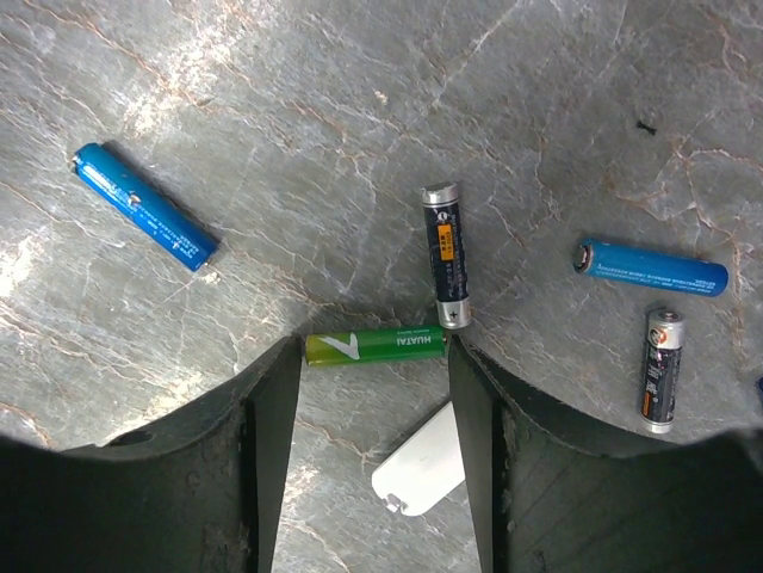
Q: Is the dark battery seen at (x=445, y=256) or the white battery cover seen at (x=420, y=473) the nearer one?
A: The dark battery.
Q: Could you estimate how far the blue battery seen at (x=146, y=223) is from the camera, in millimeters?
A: 127 mm.
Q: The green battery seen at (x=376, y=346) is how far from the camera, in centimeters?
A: 14.4 cm.
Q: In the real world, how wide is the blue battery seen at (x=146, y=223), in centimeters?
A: 1.0 cm.
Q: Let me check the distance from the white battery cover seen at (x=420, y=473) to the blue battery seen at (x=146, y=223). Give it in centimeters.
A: 12.0 cm.
